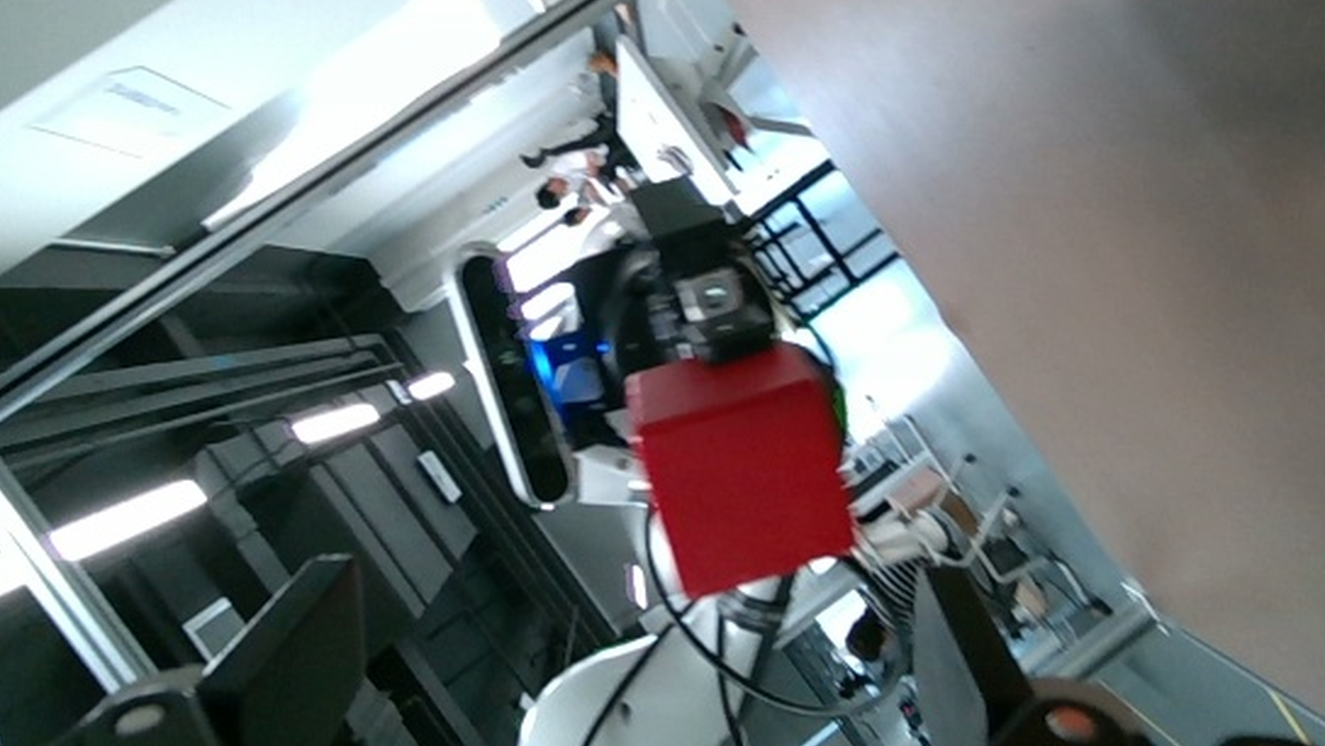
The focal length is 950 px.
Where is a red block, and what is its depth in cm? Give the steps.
Position in the image: (739, 435)
Edges: (718, 366), (774, 573)
Apparent size = √((774 − 718)² + (573 − 366)²) = 214 px
Real size ≈ 6.7 cm
Distance = focal length × real size ÷ apparent size = 950 × 6.7 ÷ 214 = 29.7 cm
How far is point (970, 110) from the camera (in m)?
0.830
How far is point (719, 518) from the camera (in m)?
0.286
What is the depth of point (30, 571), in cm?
115.8
